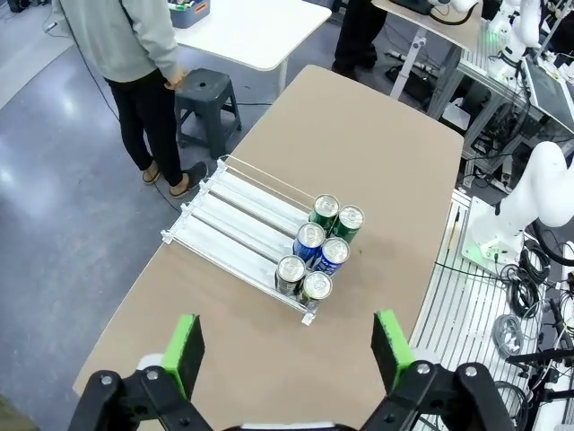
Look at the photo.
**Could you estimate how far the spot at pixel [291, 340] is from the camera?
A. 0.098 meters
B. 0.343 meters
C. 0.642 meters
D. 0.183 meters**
C.

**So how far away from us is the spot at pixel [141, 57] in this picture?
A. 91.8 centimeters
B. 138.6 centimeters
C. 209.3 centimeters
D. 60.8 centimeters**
A.

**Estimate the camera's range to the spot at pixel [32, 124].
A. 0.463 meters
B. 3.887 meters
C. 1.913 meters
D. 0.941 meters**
C.

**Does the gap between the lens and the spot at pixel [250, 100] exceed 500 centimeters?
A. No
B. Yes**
A.

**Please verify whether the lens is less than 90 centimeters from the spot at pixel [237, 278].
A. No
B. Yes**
B.

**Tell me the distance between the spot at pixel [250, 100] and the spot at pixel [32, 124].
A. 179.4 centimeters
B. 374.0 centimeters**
A.

